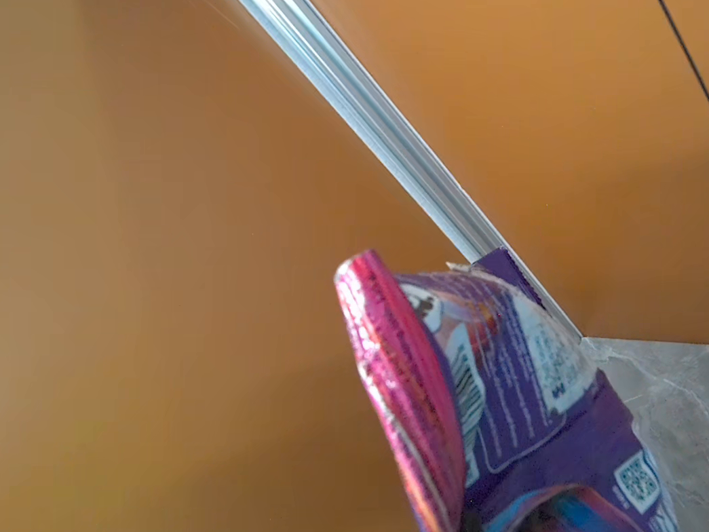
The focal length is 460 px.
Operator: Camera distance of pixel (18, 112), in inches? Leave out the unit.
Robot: 18.5
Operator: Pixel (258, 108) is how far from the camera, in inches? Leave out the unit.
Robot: 21.6
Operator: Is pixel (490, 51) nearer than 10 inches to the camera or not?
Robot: No.
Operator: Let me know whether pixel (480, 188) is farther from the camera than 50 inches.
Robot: No.
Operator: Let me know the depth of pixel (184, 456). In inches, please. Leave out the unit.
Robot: 19.5
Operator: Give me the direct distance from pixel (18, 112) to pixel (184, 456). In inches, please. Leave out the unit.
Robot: 12.7
